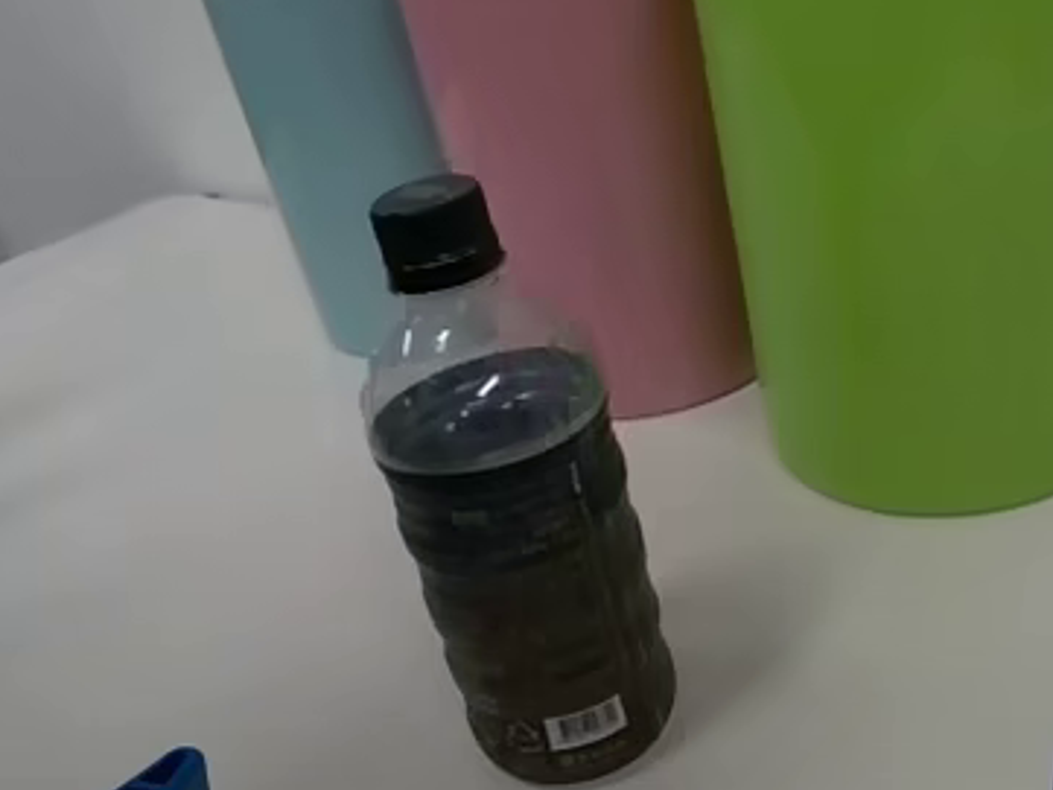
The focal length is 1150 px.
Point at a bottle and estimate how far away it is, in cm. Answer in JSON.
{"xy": [500, 453], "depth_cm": 29.8}
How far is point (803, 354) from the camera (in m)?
0.440
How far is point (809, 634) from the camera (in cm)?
39.9
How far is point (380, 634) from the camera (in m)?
0.446
